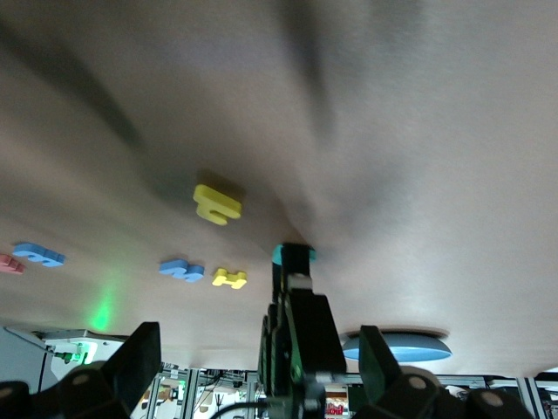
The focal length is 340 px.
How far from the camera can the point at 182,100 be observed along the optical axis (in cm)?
14.6

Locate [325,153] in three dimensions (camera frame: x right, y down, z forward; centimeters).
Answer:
(2.2, -3.1, 17.3)

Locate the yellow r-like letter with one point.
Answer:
(216, 203)

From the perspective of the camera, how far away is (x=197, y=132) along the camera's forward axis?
0.164m

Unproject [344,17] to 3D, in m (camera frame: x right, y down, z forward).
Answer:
(0.021, -0.065, 0.111)

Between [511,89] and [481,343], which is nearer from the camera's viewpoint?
[511,89]

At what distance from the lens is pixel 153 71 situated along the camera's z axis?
0.133 m

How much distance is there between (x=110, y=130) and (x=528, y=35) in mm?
177

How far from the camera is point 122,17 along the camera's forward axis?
11.4 cm

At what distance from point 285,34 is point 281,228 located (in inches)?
5.91

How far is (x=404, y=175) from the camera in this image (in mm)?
186

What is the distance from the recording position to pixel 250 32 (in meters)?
0.118

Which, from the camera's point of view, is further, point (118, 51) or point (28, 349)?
point (28, 349)

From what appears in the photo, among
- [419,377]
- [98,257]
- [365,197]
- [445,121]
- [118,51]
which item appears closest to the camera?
[419,377]

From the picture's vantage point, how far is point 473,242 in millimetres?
255

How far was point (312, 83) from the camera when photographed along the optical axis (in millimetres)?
135

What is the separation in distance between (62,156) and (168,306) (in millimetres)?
333

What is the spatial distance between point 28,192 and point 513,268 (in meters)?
0.386
